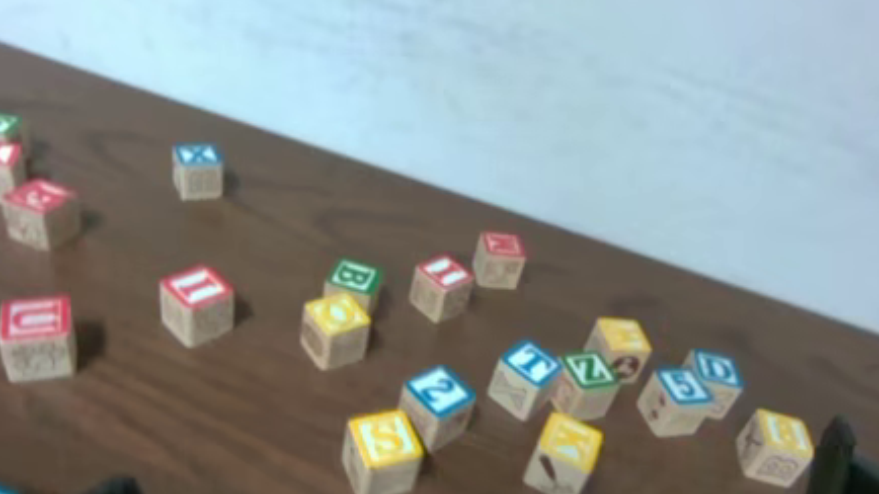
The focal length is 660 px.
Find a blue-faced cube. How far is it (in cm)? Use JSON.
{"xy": [527, 369], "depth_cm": 38.9}
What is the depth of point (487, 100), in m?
0.55
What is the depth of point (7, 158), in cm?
43.1
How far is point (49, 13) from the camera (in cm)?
60.0
